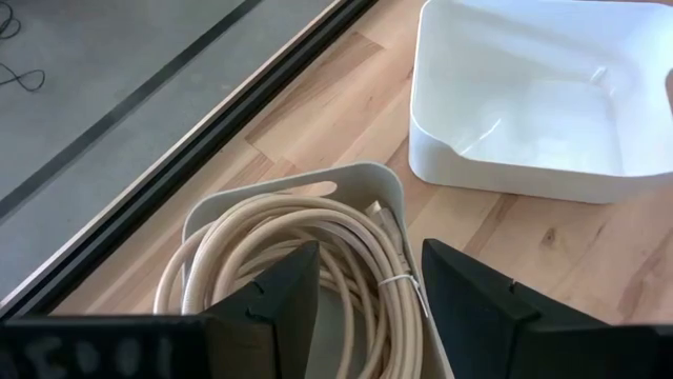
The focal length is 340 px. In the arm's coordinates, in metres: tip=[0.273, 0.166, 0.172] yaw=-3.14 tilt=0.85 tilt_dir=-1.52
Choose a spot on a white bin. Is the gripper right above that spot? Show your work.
White bin: pixel (543, 119)
Spot straight below the gripper: (368, 314)
Gap right in the image: about 0.166 m
Gap up in the image: about 0.172 m
Image right, in the arm's axes = (cos(yaw), sin(yaw)) = (cos(-3.14), sin(-3.14)) = (-1.000, -0.002)
Image up, in the arm's axes = (-sin(yaw), cos(yaw)) = (0.002, -1.000)
Move = gap right * image right + gap up * image up = 0.166 * (-1.000, -0.002) + 0.172 * (0.002, -1.000) = (-0.166, -0.172) m
New position = tip + move = (0.273, 0.166) + (-0.166, -0.172) = (0.107, -0.006) m
Distance to move = sqrt((-0.166)^2 + (-0.172)^2) = 0.239 m
Lined up (within 0.02 m)? 0.239 >= 0.02, so no
